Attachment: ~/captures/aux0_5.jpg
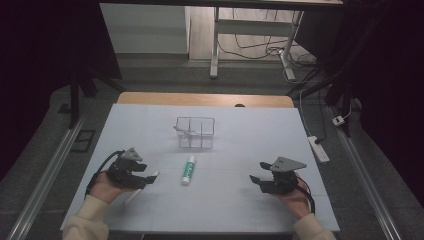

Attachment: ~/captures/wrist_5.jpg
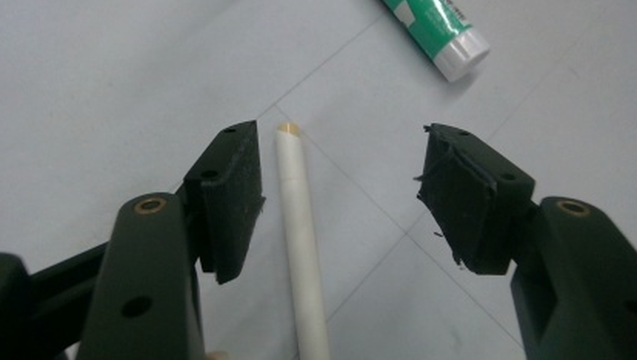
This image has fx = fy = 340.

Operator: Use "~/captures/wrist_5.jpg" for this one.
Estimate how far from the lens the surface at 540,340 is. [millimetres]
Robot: 65 millimetres
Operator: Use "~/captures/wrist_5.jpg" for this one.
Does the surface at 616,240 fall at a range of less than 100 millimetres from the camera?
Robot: yes
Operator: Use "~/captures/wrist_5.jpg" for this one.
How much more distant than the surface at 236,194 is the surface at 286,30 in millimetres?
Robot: 97 millimetres
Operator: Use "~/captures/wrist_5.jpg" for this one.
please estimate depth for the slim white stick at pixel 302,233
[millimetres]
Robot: 151 millimetres
